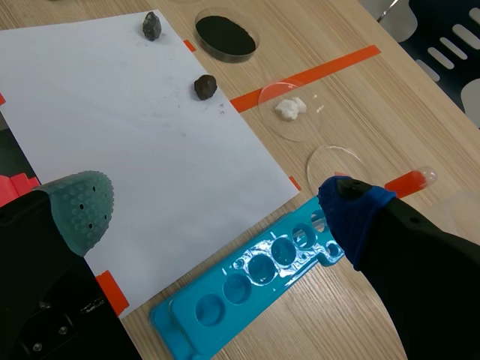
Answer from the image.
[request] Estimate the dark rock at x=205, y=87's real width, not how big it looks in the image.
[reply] 2.7 cm
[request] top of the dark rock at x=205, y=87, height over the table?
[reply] 2.0 cm
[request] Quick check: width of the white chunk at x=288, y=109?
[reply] 2.7 cm
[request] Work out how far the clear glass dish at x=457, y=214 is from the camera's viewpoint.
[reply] 39.5 cm
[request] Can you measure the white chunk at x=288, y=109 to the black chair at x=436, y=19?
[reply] 82.3 cm
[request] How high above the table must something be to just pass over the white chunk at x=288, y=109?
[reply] 1.6 cm
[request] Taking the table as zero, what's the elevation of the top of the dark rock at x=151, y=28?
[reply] 2.3 cm
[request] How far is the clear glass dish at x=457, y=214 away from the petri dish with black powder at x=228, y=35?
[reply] 39.6 cm
